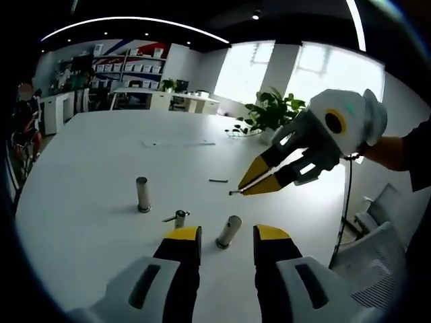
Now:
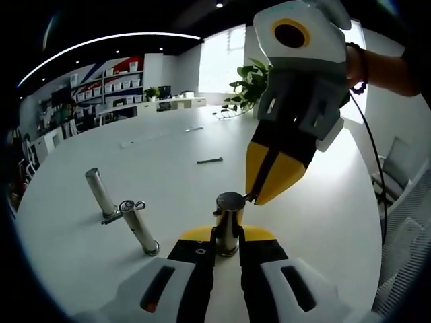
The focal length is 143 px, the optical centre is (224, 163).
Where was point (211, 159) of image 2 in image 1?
[219, 179]
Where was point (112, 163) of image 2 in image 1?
[138, 161]
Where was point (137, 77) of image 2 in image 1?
[158, 64]
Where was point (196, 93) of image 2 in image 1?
[211, 95]
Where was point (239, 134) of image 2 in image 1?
[244, 158]
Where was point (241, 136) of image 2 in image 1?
[246, 159]
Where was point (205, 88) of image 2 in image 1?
[220, 92]
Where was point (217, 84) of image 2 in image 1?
[232, 91]
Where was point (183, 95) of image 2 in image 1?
[198, 94]
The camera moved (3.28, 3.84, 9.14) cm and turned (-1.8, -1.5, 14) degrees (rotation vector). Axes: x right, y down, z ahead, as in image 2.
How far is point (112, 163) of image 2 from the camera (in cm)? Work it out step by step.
Same point in image 1: (138, 161)
Lens distortion: too large to triangulate
Depth ≈ 24.9 cm
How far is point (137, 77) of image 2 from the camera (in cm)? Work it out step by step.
Same point in image 1: (158, 64)
Lens distortion: too large to triangulate
Depth ≈ 355.0 cm
